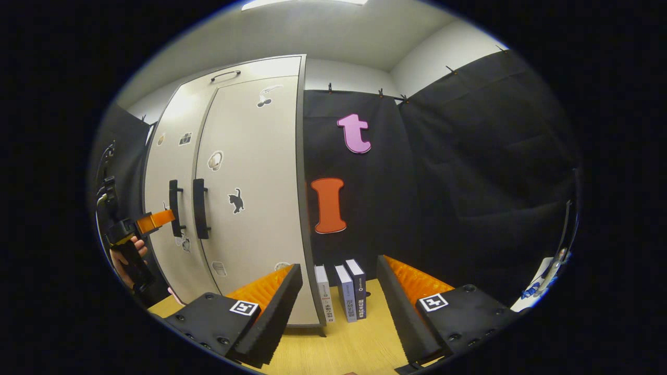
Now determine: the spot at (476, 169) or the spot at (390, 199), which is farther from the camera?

the spot at (390, 199)

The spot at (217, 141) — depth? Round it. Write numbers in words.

thirty centimetres

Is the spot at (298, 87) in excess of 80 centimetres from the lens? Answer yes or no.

no

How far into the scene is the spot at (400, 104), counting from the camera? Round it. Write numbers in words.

ninety-five centimetres

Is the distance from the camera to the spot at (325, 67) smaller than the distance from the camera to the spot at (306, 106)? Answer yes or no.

no

